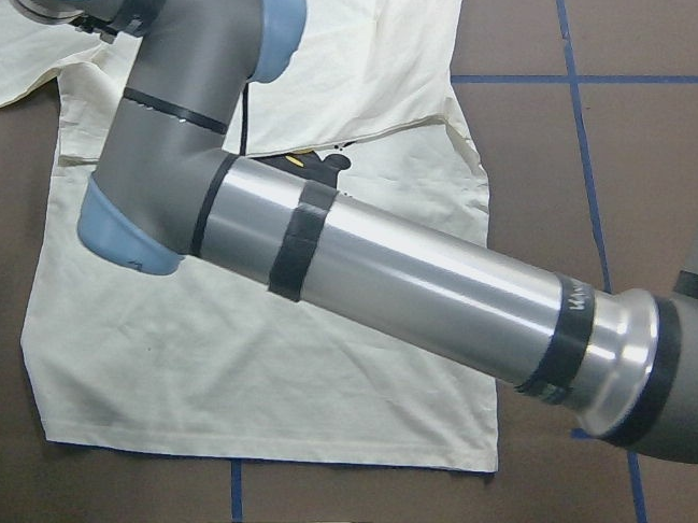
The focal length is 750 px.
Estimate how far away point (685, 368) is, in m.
0.417
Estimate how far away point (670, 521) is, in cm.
73.4
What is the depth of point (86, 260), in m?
0.819
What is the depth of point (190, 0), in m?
0.466
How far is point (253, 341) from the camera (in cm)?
78.7
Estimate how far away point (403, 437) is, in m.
0.757
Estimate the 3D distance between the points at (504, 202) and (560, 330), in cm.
43.1
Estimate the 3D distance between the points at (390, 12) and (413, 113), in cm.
12.7
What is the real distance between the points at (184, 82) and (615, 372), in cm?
30.5
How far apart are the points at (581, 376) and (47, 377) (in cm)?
52.4
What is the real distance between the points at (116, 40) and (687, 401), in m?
0.704
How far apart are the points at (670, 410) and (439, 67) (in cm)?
54.1
